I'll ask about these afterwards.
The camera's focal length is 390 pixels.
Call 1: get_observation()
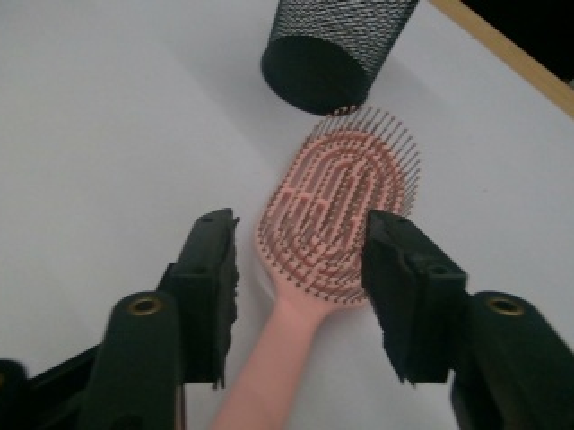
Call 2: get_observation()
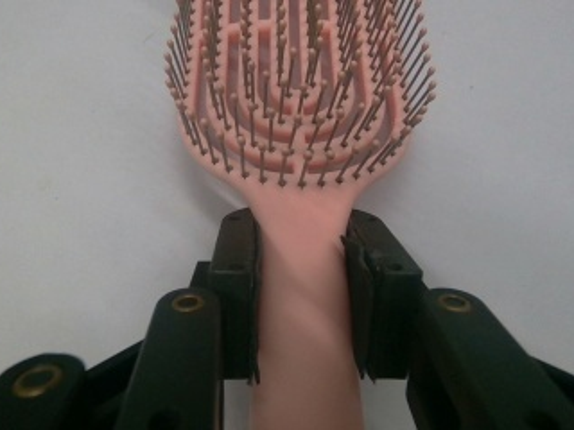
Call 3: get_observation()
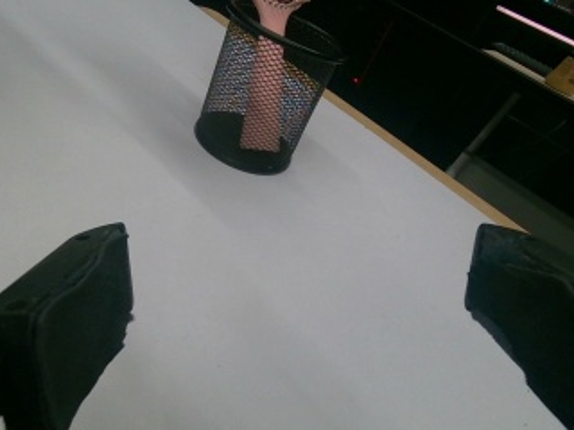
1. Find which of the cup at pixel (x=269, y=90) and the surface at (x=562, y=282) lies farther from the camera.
cup at pixel (x=269, y=90)
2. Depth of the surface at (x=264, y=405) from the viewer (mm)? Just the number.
164
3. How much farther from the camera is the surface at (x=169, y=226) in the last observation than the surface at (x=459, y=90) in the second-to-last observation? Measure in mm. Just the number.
81
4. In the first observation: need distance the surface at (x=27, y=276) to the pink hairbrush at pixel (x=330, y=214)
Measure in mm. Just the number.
147
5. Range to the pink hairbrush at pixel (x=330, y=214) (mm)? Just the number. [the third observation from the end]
212
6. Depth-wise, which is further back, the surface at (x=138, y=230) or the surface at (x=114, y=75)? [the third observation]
surface at (x=114, y=75)
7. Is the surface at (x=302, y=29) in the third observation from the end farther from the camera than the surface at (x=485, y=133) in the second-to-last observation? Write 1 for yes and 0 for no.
1
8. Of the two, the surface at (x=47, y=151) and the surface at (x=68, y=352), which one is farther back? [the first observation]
surface at (x=47, y=151)
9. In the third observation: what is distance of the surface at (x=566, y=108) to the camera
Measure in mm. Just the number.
979
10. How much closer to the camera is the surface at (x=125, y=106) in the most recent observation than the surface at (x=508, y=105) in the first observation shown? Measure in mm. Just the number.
56
